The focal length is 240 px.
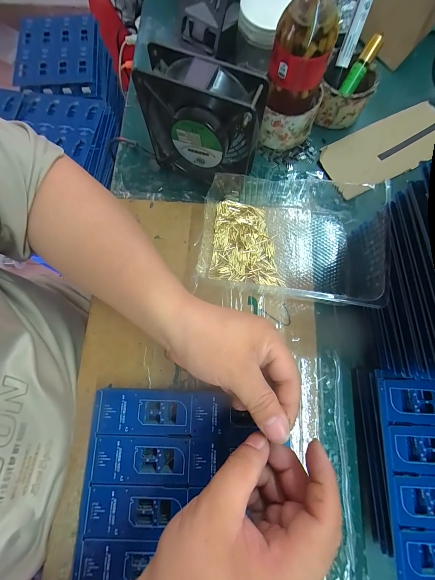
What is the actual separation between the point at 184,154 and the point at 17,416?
1.024ft

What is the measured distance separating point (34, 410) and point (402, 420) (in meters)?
0.343

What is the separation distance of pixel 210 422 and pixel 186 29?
523 mm

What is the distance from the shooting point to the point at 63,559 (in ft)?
0.749

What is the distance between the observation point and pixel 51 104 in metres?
0.491

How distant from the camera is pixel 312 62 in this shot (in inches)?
9.73

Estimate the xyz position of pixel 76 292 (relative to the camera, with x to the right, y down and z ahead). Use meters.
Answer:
(-0.233, 0.004, 0.400)

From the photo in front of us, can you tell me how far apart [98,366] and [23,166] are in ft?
0.670

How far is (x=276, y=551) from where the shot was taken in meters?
0.130

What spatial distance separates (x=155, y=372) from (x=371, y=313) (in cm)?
24.1

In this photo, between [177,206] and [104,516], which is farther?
[177,206]

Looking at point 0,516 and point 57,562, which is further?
point 57,562

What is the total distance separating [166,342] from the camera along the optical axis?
8.11 inches

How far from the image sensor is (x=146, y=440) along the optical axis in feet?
0.773

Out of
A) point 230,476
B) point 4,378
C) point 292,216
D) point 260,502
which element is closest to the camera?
point 230,476

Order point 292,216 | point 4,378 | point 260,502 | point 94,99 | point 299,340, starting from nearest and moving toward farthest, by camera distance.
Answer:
point 260,502 → point 4,378 → point 299,340 → point 292,216 → point 94,99

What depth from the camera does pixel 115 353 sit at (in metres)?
0.275

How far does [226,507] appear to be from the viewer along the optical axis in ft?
0.471

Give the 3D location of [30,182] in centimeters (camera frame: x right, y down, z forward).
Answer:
(-17.1, -9.8, 22.2)

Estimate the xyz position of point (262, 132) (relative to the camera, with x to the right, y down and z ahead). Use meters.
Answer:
(0.059, -0.207, 0.320)

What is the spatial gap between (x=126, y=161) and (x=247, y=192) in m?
0.171

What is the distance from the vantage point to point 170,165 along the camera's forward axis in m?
0.318

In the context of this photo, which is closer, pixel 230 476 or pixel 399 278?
pixel 230 476
